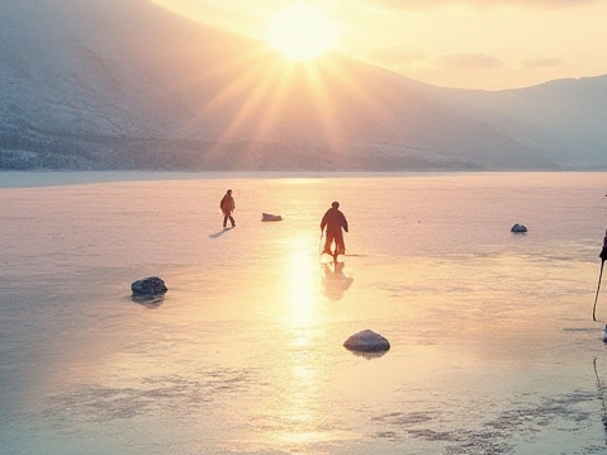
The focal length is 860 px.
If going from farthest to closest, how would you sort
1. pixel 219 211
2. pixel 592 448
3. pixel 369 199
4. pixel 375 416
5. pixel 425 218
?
1. pixel 369 199
2. pixel 219 211
3. pixel 425 218
4. pixel 375 416
5. pixel 592 448

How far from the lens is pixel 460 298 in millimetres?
15696

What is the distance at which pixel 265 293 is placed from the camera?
17.0 metres

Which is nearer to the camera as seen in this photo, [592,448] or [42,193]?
[592,448]

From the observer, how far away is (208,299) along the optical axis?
1613 cm

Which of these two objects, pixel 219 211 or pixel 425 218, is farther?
pixel 219 211

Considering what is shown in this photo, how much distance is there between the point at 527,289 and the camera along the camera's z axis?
649 inches

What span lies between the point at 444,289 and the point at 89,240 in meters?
15.0

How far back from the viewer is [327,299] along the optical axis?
16.1 metres

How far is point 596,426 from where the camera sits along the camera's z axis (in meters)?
7.74

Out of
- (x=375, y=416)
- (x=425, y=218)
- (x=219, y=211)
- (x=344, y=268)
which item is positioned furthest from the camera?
(x=219, y=211)

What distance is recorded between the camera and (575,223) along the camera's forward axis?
35.5 meters

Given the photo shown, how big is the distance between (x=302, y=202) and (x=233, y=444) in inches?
1991

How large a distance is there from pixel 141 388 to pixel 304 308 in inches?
223

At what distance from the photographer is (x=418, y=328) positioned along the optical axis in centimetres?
1293

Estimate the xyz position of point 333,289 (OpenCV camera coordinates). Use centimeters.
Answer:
(65, 126, 1746)

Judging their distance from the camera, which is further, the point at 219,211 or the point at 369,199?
the point at 369,199

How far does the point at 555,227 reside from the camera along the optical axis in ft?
109

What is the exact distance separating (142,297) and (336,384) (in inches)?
290

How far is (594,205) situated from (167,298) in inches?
1600

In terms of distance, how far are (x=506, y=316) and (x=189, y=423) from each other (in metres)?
6.90

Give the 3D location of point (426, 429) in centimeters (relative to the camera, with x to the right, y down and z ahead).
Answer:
(116, 188, 800)

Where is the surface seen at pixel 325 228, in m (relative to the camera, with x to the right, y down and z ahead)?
(0.60, 0.03, 22.56)
